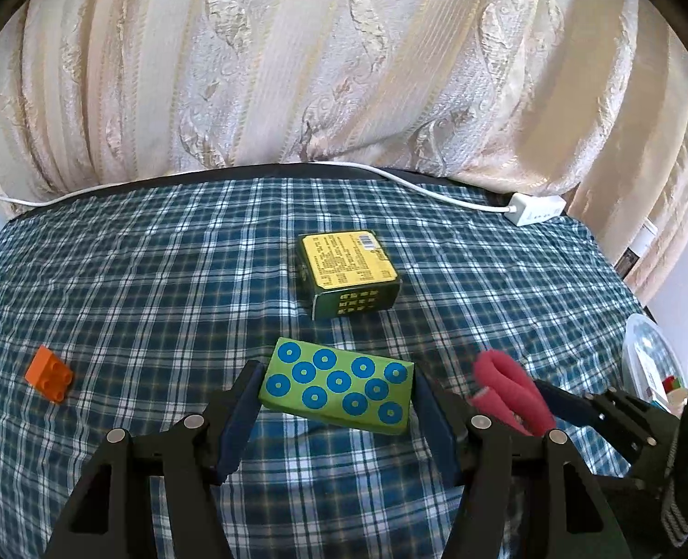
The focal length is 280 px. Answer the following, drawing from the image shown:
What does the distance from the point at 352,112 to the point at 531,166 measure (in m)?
0.295

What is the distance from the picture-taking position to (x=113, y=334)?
0.165 meters

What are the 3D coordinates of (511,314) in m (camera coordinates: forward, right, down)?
(0.238, 0.162, 0.032)

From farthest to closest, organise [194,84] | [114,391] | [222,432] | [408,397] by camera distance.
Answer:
1. [194,84]
2. [114,391]
3. [408,397]
4. [222,432]

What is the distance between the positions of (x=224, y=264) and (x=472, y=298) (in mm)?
229

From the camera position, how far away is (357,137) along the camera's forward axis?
0.353m

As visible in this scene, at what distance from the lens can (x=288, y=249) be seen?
0.841 feet

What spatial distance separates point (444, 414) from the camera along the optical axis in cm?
7.9

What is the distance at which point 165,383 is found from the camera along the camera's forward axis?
15.1 cm

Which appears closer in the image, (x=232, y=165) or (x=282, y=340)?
(x=282, y=340)

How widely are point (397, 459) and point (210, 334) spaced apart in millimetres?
150

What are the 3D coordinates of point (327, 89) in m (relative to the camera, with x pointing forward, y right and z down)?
(0.303, -0.020, -0.243)

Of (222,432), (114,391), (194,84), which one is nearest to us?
(222,432)

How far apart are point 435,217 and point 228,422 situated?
328 millimetres

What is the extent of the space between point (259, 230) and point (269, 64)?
0.719 feet

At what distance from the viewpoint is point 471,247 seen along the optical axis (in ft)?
1.005

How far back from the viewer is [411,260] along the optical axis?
272 millimetres

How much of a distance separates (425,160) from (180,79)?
1.152ft

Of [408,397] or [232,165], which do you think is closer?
[408,397]

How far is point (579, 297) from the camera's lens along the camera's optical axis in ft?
0.904

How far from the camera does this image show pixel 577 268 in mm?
328

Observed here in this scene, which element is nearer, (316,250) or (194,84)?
(316,250)

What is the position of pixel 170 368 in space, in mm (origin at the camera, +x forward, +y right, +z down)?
(159, -117, 60)
